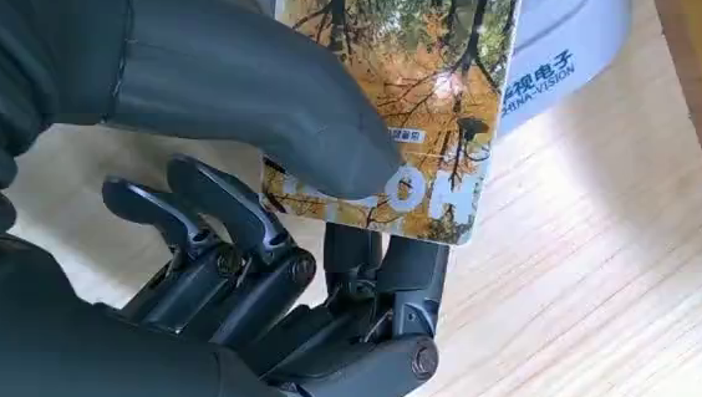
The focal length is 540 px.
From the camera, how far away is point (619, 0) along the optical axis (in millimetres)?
144

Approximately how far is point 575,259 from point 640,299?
0.117 feet

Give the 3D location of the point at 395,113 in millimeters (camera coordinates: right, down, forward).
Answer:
(10, -19, 122)

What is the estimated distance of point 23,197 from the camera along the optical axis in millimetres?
169

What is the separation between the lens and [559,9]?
0.450ft

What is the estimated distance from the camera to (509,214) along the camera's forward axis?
17.9cm

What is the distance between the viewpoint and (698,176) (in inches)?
7.26

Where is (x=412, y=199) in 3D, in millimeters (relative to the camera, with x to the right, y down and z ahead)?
(15, 0, 126)

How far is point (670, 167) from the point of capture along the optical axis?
0.596ft

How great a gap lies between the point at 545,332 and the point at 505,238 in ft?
0.14

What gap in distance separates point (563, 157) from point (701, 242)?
0.07 metres

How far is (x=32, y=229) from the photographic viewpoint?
0.17m

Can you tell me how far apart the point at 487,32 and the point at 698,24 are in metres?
0.09

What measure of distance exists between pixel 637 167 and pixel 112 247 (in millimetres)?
178

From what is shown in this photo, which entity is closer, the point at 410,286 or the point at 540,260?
the point at 410,286

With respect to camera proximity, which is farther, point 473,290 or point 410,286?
point 473,290

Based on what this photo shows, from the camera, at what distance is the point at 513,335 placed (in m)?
0.19

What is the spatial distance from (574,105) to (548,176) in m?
0.02

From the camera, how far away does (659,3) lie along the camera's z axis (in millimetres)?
167

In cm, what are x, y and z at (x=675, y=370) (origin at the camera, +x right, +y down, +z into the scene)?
(13.5, 7.1, 20.9)
